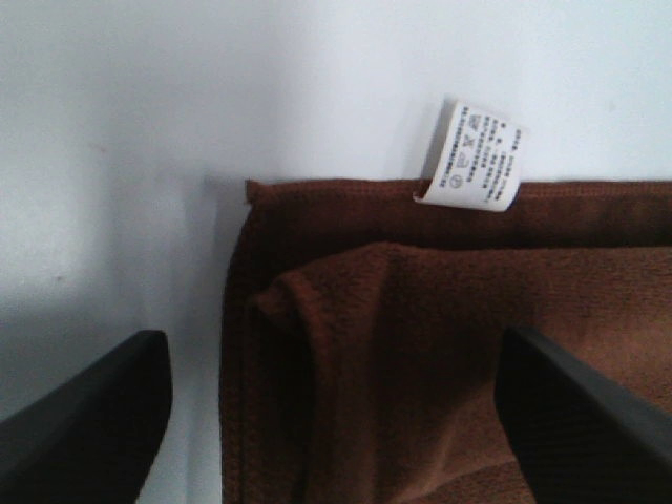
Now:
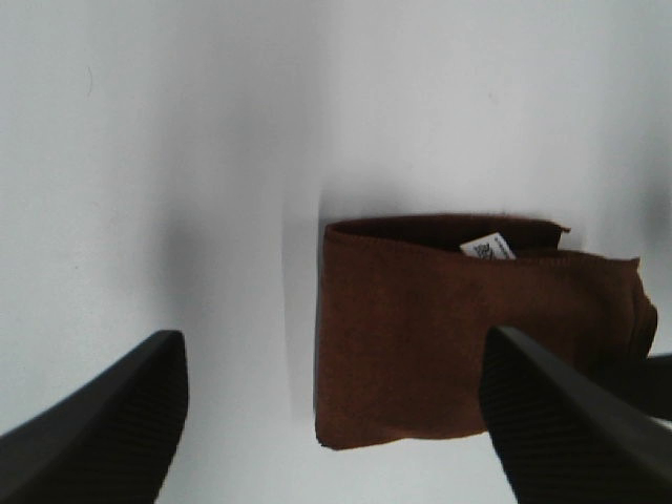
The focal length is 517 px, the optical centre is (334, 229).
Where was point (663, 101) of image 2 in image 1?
out of view
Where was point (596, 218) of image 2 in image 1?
out of view
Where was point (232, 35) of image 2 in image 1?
out of view
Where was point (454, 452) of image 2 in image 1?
out of view
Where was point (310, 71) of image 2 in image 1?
out of view
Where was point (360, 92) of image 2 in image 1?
out of view
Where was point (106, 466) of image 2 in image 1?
on the gripper
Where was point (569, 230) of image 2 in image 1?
out of view
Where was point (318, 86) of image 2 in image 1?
out of view
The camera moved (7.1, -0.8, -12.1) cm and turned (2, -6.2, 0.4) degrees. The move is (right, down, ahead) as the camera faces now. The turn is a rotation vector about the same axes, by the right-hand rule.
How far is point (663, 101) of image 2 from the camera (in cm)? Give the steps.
Same point in image 1: out of view, so can't triangulate
Depth ≈ 34.3 cm
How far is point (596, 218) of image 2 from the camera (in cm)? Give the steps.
Same point in image 1: out of view, so can't triangulate
Depth ≈ 33.1 cm
